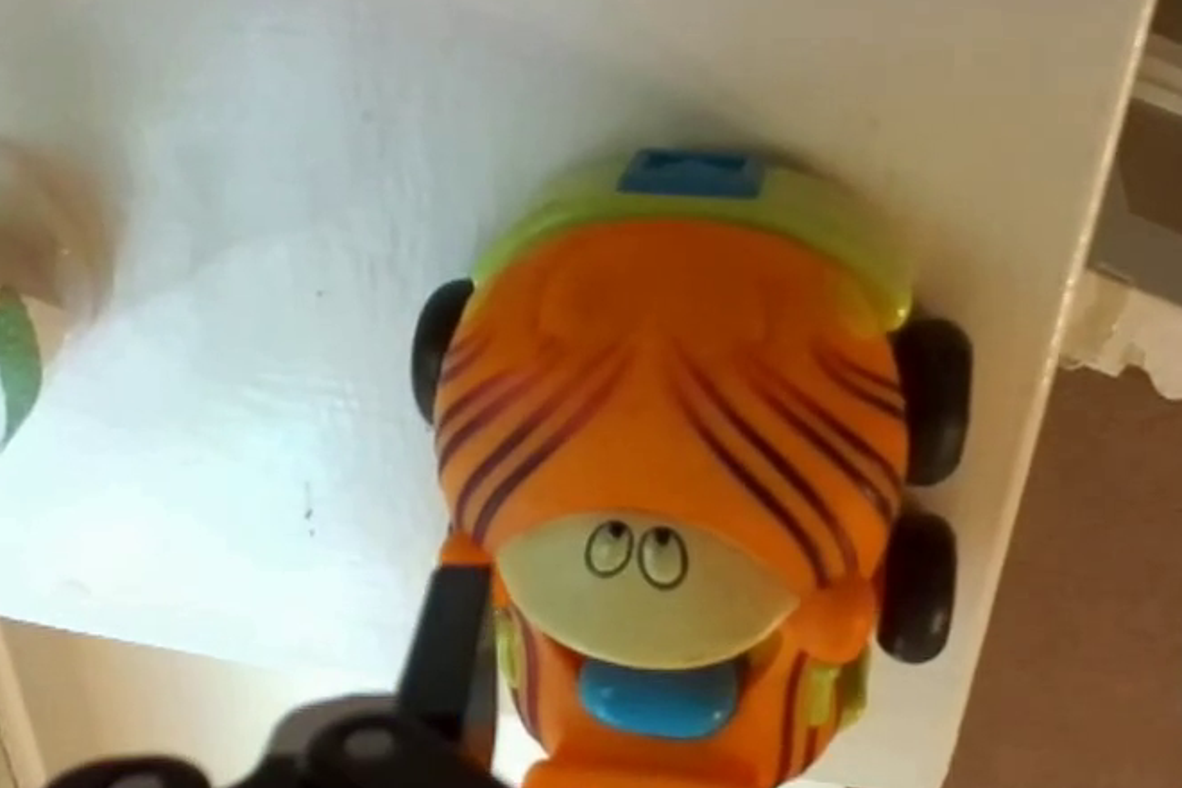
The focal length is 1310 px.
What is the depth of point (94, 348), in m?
0.284
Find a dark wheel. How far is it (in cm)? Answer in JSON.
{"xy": [923, 543], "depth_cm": 24.1}
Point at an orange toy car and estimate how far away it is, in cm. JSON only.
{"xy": [692, 391], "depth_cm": 19.3}
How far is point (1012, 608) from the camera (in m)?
1.633
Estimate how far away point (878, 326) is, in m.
0.202
